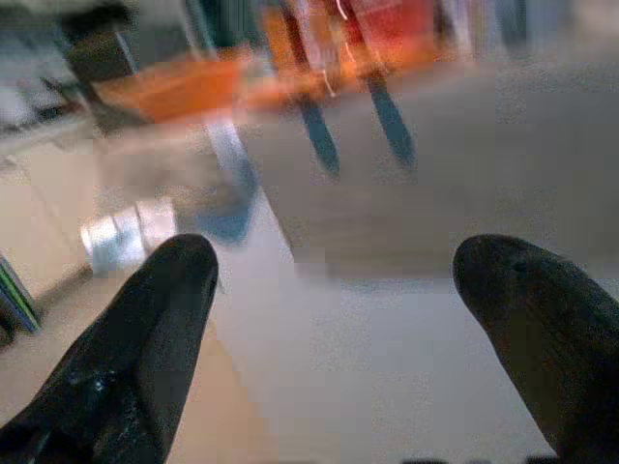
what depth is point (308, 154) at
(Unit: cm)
about 38.8 centimetres
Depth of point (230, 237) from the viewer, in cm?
about 49.7 centimetres
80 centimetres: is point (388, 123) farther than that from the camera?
no
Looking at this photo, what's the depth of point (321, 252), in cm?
about 44.8 centimetres
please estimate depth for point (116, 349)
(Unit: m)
about 0.061 metres
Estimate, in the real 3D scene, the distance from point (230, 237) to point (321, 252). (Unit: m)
about 0.125 metres
